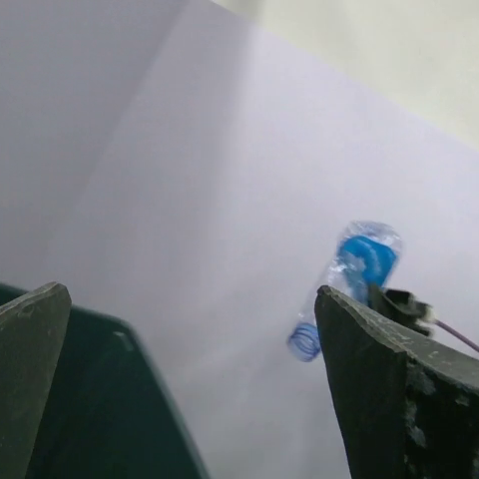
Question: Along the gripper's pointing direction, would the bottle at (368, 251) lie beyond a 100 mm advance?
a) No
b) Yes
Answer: b

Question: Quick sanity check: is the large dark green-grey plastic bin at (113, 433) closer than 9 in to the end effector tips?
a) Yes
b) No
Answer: b

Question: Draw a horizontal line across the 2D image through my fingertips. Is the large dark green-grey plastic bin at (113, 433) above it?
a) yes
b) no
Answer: b

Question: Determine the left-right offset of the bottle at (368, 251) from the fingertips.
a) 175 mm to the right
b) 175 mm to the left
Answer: a

